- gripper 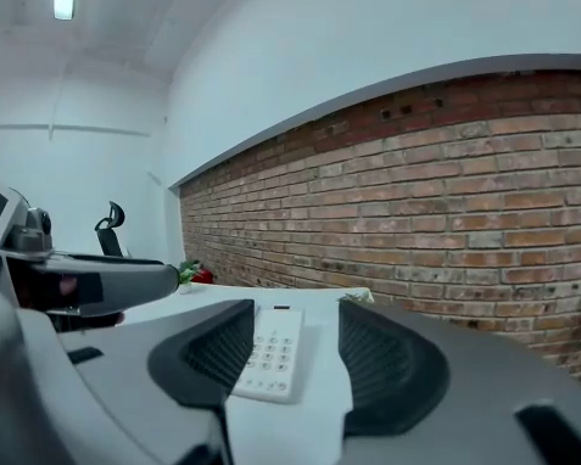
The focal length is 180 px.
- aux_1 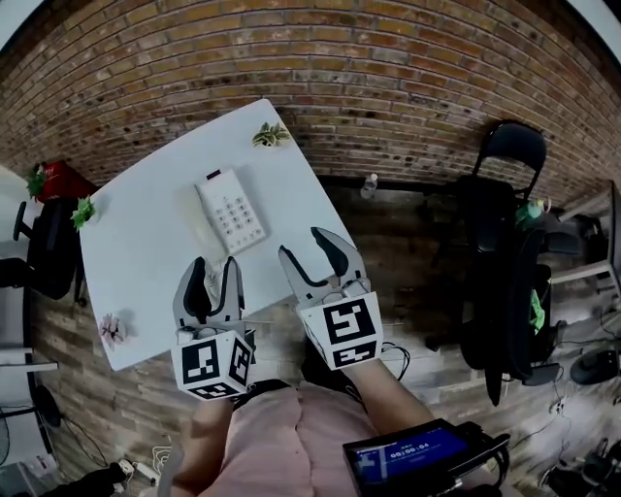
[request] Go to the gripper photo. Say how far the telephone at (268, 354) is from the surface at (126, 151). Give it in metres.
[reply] About 2.58 m
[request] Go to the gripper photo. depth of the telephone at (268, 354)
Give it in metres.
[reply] About 0.31 m
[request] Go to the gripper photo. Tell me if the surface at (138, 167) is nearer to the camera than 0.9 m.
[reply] No
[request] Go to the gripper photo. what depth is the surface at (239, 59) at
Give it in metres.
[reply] About 0.82 m
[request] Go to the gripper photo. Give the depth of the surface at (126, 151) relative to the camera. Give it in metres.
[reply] About 1.62 m
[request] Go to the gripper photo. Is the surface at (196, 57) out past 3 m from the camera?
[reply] No
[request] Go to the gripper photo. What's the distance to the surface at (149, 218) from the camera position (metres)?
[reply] About 1.89 m
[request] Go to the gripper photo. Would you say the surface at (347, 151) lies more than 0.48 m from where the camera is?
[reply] Yes
